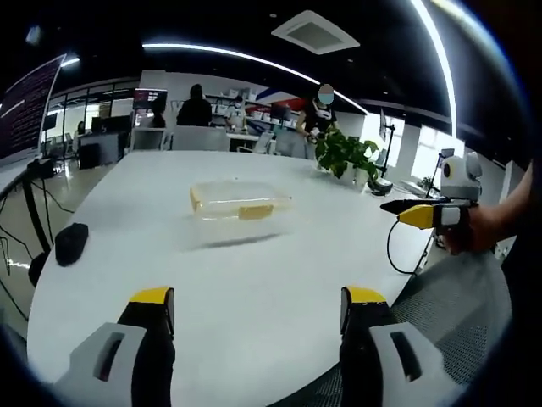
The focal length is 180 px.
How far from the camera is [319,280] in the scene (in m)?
0.252

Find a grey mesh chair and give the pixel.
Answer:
(457, 305)

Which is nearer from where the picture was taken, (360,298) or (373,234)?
(360,298)

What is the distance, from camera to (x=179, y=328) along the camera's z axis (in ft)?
0.469

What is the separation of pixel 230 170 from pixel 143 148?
1.634 metres

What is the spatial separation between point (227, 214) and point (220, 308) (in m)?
0.136

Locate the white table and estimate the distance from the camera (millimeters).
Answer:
(254,271), 250 millimeters

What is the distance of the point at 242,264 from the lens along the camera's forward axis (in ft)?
0.851

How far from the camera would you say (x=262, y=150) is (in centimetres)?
314.0

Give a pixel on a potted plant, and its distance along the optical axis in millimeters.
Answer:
(343,154), 793 millimeters

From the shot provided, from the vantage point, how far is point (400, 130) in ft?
13.035

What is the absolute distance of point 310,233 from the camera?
14.89 inches

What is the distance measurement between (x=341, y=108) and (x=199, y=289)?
6.871 m

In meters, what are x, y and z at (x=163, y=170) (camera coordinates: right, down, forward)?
(-0.404, -0.140, 0.618)

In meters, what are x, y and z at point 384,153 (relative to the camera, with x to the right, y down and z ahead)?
(1.723, -0.755, 2.097)

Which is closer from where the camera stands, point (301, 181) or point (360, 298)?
point (360, 298)

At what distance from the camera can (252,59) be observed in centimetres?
323.8

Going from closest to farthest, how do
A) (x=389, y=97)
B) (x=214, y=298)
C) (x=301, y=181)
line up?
(x=214, y=298), (x=301, y=181), (x=389, y=97)

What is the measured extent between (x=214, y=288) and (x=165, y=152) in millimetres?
995

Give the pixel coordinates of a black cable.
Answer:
(389,247)

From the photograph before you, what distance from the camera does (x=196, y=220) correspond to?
345 millimetres

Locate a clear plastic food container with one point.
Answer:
(240,203)
